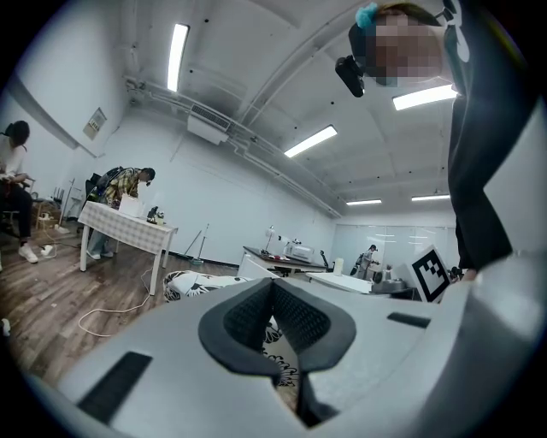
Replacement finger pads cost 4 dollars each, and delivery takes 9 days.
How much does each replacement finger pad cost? 4 dollars
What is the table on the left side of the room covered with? a checked tablecloth
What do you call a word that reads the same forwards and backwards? a palindrome
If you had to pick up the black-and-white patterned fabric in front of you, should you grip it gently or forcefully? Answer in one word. Gently
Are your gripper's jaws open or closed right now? The jaws are open, with a gap between them.
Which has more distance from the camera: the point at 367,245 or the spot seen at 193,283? Between the spot seen at 193,283 and the point at 367,245, the object deeper in the scene is the point at 367,245.
